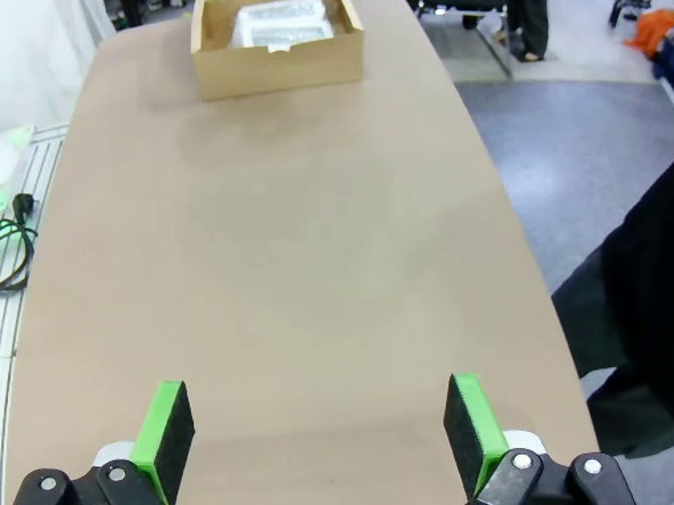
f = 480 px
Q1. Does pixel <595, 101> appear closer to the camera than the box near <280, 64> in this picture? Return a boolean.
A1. false

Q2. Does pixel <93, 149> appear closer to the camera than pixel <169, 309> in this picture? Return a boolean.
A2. false

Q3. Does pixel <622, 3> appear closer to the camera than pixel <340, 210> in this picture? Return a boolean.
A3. false

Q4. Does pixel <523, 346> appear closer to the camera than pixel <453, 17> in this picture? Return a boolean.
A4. true

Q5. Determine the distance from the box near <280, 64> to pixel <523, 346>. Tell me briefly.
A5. 478 millimetres or so.

